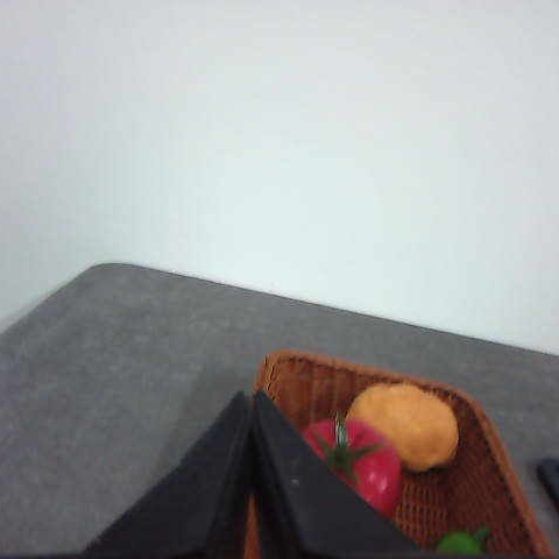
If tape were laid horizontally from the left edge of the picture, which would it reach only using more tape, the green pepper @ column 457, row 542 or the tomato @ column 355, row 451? the green pepper
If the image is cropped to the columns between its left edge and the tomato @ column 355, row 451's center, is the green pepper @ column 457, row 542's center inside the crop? no
